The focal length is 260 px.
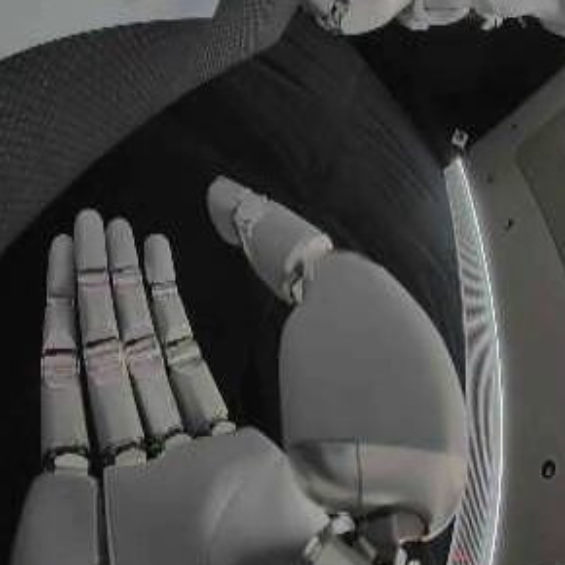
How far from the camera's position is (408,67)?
194.2 centimetres

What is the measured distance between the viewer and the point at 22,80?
3.84 inches

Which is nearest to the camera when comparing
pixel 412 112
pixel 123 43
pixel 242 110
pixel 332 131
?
pixel 123 43

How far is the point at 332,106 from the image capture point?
4.719ft

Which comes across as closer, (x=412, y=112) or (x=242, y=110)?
(x=242, y=110)

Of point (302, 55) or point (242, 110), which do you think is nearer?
point (242, 110)

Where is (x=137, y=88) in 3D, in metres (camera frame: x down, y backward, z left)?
(-0.184, -0.242, 0.162)

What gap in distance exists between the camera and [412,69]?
193.9 cm

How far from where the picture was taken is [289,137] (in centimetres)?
115.3

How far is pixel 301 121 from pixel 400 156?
102.3cm

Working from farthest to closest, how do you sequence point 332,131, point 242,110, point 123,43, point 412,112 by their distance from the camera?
point 412,112 → point 332,131 → point 242,110 → point 123,43

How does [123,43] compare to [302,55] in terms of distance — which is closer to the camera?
[123,43]

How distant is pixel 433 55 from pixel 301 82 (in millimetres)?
1464

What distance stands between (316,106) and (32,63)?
1456mm

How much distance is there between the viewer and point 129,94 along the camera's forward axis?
23.6cm

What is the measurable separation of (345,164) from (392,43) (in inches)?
54.53

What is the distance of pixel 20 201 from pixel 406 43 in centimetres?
264.6

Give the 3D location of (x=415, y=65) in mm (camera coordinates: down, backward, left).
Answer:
(-1500, -1901, -1240)

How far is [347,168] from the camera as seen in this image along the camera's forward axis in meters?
1.382

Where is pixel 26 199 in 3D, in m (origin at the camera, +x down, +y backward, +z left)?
(-0.064, -0.163, 0.235)

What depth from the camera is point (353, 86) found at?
168.2 centimetres

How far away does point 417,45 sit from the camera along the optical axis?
178.1 centimetres

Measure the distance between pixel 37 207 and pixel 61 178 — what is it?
3.6 cm
